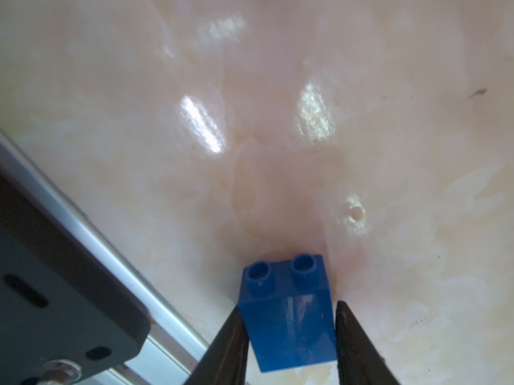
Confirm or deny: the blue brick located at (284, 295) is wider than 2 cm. yes
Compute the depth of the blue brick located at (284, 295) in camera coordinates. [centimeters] 7.8
